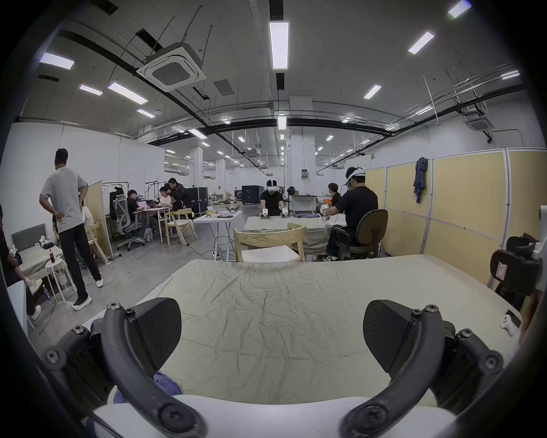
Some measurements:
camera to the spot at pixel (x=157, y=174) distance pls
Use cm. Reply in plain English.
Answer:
The spot at pixel (x=157, y=174) is at a depth of 506.8 cm.
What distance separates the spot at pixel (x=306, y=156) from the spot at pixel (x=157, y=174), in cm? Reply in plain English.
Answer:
The direct distance between the spot at pixel (x=306, y=156) and the spot at pixel (x=157, y=174) works out to 603.5 cm.
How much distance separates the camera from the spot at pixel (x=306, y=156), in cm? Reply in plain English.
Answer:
Seen from the camera, the spot at pixel (x=306, y=156) lies at a depth of 627.5 cm.
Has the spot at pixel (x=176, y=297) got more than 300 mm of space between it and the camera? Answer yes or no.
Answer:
yes
